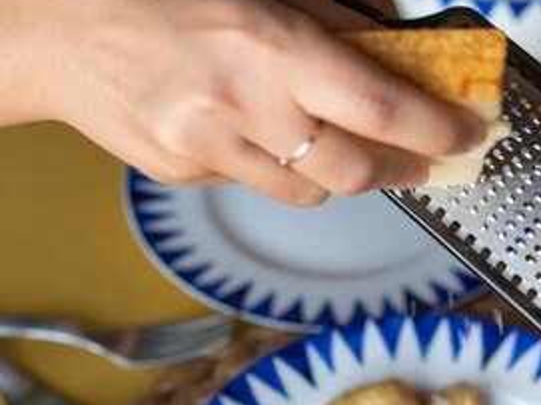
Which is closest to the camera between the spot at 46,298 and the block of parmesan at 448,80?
The block of parmesan at 448,80
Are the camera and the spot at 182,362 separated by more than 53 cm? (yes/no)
Yes
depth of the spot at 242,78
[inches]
32.1 in
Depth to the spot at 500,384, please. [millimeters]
1032 mm
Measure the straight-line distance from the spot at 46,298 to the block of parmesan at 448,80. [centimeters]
32.8 cm
